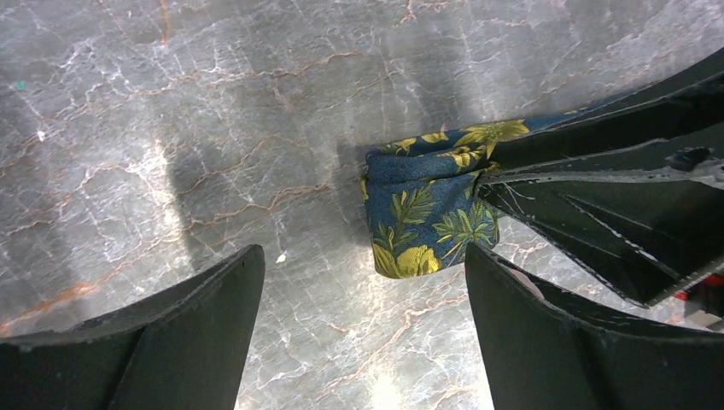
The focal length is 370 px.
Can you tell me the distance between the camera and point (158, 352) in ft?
0.24

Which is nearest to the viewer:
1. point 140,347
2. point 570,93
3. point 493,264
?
point 140,347

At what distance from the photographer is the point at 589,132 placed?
0.15 m

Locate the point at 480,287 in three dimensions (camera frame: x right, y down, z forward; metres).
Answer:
(0.039, 0.028, 0.127)

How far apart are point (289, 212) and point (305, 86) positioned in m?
0.06

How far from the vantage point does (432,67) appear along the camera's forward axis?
0.608 ft

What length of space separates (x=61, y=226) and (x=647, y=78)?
0.33 m

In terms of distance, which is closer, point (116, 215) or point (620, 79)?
point (116, 215)

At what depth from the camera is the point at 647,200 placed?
4.96 inches

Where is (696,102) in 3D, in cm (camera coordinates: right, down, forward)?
(11.0, -3.5, 12.2)

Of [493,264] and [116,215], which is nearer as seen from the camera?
[493,264]

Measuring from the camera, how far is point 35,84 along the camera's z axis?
13.8 centimetres

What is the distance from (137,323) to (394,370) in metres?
0.17

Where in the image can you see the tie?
(423, 225)

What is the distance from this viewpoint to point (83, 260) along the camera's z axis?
15.4 cm

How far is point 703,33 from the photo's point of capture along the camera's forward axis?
0.24 meters

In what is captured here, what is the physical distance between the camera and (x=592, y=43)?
213 millimetres

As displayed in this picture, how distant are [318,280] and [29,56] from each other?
0.15m
